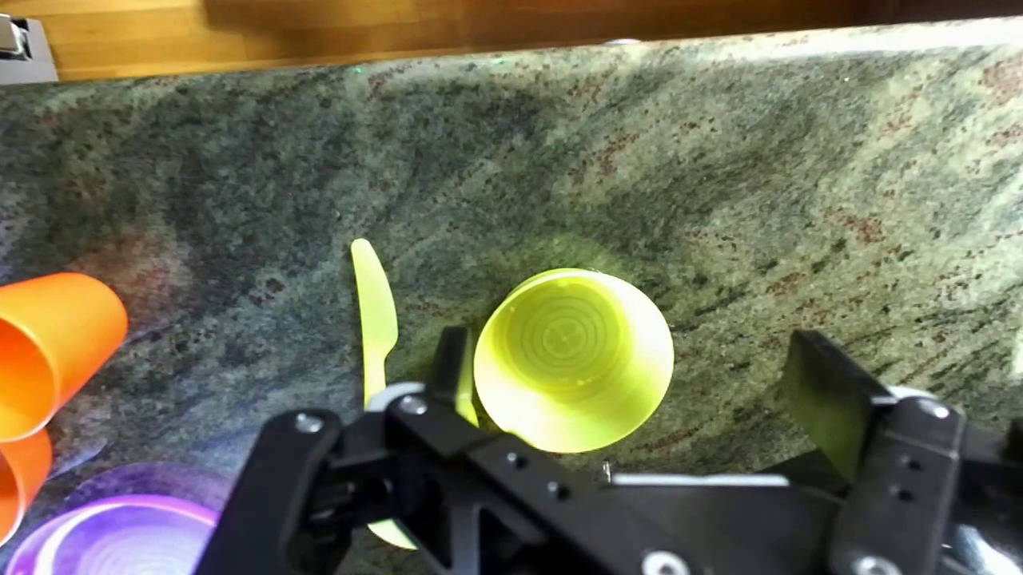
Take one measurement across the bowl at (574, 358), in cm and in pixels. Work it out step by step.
Actual span: about 12.1 cm
Opposite edges: (490, 316), (658, 406)
Span in the image = sqrt((658 - 490)^2 + (406 - 316)^2) = 191 px
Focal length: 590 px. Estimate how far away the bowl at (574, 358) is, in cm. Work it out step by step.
Distance from the camera = focal length * actual span / span in the image = 590 * 12.1 / 191 = 37.4 cm
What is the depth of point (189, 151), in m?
0.342
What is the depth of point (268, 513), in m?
0.086
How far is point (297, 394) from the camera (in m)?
0.397
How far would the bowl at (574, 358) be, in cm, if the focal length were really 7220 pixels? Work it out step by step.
Distance from the camera = focal length * actual span / span in the image = 7220 * 12.1 / 191 = 457.4 cm
